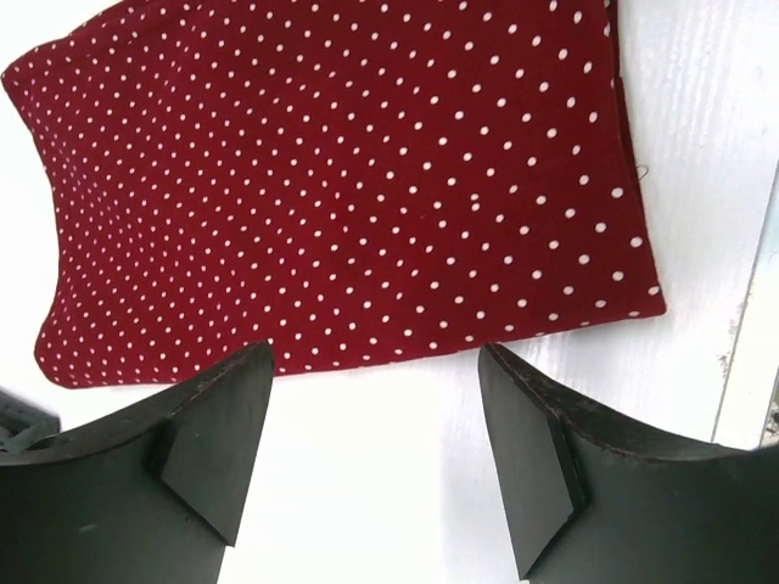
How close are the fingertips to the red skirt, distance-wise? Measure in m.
~0.114 m
